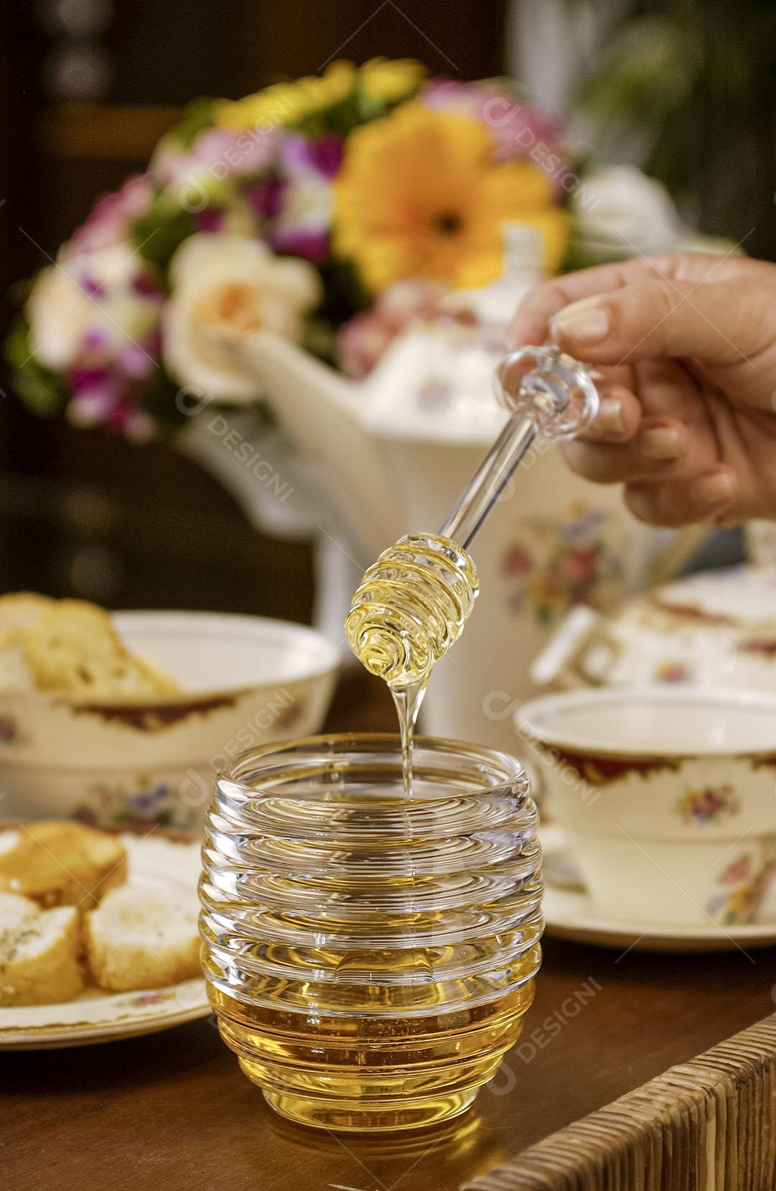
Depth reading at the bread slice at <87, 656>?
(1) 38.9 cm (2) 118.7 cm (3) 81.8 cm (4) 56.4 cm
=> (3) 81.8 cm
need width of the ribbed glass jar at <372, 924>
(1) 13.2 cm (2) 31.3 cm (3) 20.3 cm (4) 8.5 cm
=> (4) 8.5 cm
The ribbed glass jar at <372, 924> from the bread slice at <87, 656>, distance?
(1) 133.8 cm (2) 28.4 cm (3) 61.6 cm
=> (2) 28.4 cm
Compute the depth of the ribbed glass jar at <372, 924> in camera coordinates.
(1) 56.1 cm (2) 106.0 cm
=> (1) 56.1 cm
